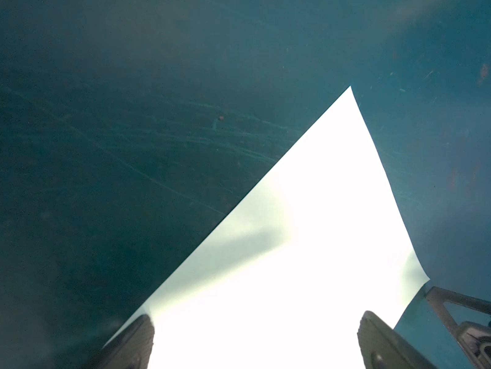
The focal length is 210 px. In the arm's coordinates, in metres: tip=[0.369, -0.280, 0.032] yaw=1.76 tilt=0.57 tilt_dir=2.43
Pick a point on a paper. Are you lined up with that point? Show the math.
Paper: at (309, 257)
Where the gripper would land: (235, 288)
Error right in the picture: about 0.052 m
Error up in the picture: about 0.007 m
Picture right, in the arm's axes = (cos(yaw), sin(yaw)) = (cos(1.76), sin(1.76)) = (-0.188, 0.982)
Picture up, in the arm's axes = (-sin(yaw), cos(yaw)) = (-0.982, -0.188)
Move = error right * picture right + error up * picture up = 0.052 * (-0.188, 0.982) + 0.007 * (-0.982, -0.188) = (-0.017, 0.050) m
New position = tip + move = (0.369, -0.280) + (-0.017, 0.050) = (0.352, -0.230) m
Length of the move = sqrt((-0.017)^2 + 0.050^2) = 0.053 m
Lined up (within 0.02 m)? 0.053 >= 0.02, so no
